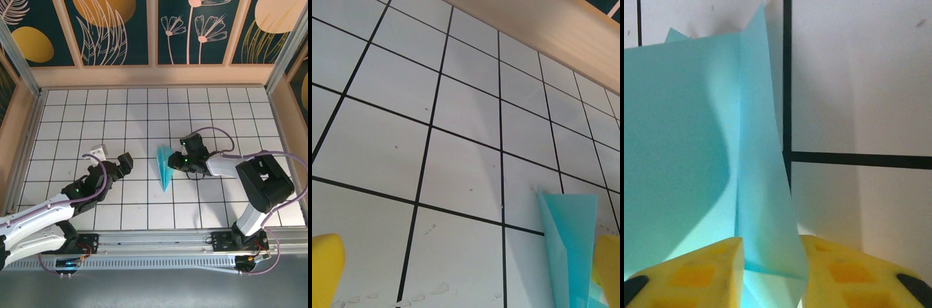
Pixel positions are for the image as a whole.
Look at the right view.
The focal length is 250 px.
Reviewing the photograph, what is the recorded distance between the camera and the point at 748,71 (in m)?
0.106

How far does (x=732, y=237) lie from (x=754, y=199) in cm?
2.1

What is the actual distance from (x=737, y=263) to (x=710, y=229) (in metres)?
0.045

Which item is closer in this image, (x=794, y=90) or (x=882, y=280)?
(x=882, y=280)

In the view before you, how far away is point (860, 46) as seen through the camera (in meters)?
0.085

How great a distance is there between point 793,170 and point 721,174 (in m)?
0.036

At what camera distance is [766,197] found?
101 millimetres

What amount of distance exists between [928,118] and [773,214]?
0.062 metres

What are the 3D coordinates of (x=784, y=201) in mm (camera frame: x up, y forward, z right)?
(-18, 97, 3)

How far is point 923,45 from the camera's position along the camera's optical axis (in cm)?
7.6

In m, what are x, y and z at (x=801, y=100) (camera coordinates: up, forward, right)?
(0.020, 0.097, 0.009)

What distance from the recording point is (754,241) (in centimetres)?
10.6

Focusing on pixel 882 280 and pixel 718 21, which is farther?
pixel 718 21

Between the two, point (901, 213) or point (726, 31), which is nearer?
point (901, 213)

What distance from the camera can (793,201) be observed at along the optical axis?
0.101 metres

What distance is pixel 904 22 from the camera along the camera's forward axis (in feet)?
0.256

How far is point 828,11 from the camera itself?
0.293 feet
